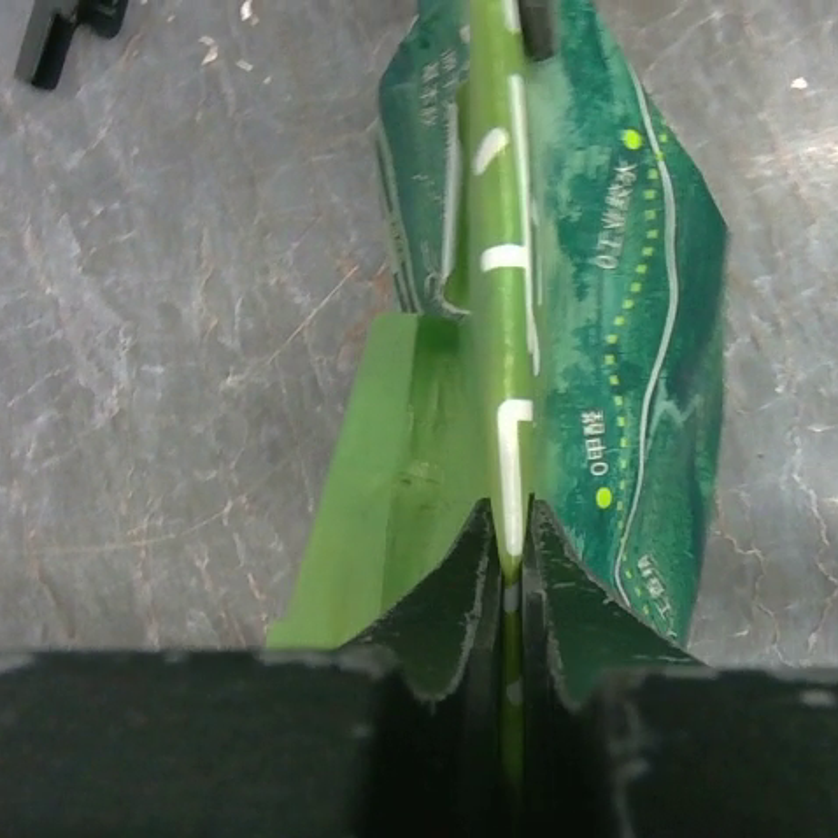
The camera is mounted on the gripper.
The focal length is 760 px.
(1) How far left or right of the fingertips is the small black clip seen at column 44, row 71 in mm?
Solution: 218 millimetres to the left
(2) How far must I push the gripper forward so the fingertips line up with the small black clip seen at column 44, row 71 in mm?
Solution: roughly 264 millimetres
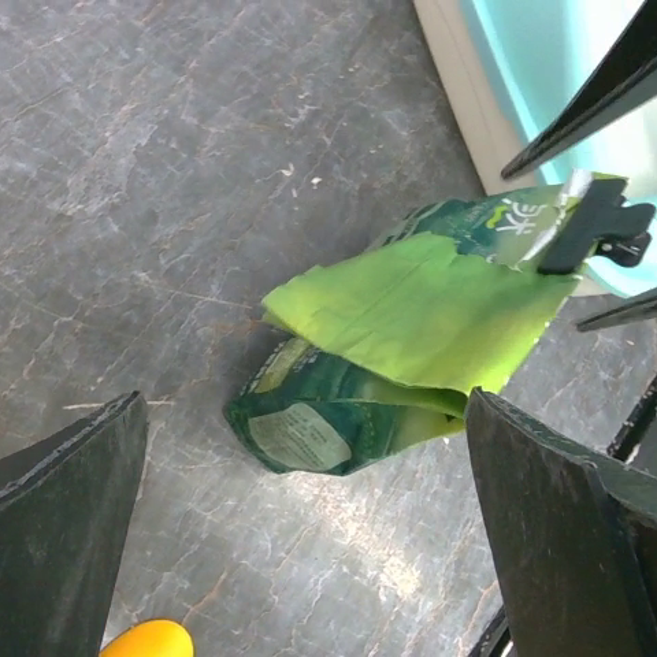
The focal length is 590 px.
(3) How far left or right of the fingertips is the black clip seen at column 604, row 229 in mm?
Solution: 156 millimetres to the right
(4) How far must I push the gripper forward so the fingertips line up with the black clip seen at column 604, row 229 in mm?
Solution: roughly 157 millimetres
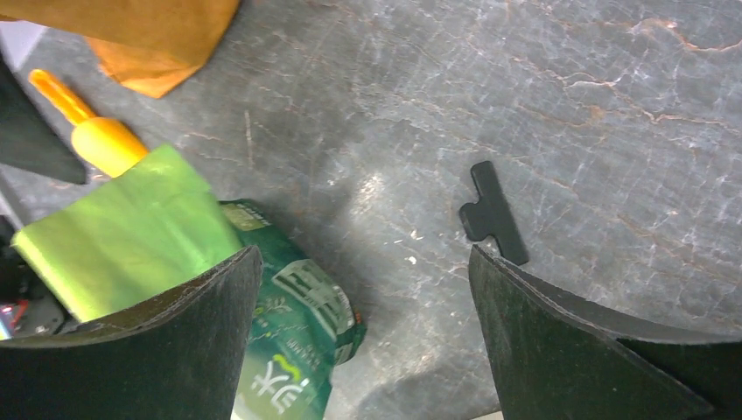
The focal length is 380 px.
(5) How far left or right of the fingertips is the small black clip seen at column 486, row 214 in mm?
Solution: 110 millimetres to the right
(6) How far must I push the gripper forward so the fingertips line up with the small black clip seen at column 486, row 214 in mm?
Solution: roughly 134 millimetres
